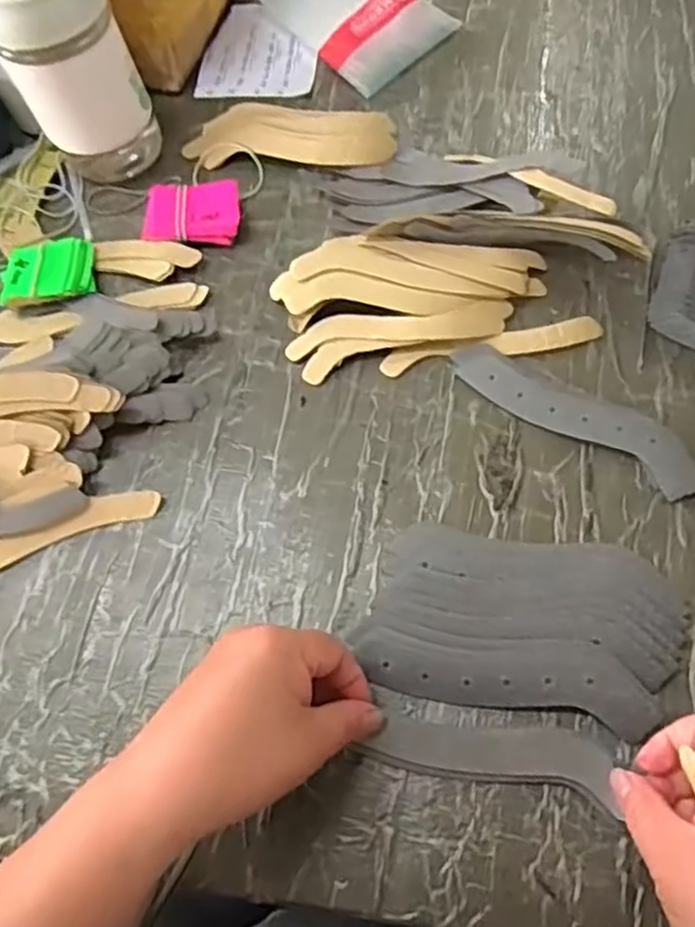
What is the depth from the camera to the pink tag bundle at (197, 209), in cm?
54.1
